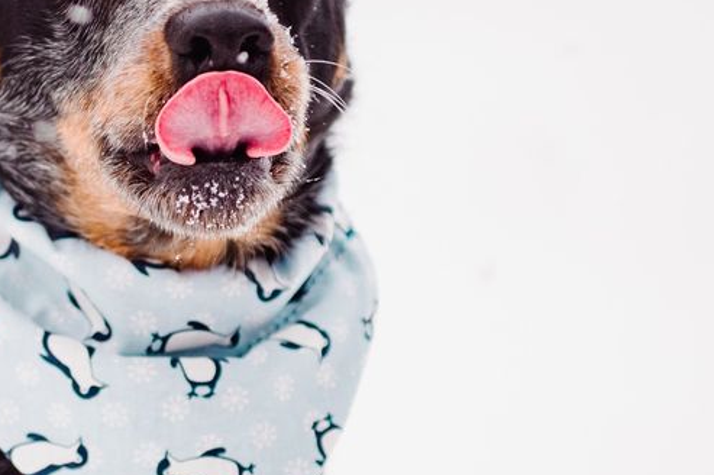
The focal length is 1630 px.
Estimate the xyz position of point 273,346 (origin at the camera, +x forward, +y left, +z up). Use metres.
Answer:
(2.43, 0.13, -0.16)

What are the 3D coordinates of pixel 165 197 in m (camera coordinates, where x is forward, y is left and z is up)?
(2.16, 0.25, 0.05)

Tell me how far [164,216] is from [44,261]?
0.26 meters

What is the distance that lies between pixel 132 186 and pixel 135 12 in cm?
24

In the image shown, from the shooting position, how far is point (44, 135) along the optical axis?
7.51ft

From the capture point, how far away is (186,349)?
2.40 metres

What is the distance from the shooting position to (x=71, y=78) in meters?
2.24

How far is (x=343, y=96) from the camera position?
8.18ft

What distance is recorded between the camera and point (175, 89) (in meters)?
2.11

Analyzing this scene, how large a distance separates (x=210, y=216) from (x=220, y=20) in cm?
27

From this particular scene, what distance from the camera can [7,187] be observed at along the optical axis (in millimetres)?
2363

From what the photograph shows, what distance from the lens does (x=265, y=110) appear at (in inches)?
82.7

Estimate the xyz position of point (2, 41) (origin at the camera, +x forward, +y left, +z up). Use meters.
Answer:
(2.30, 0.51, 0.28)

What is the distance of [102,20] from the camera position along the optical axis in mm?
2244

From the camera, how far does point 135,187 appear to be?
2.19 m
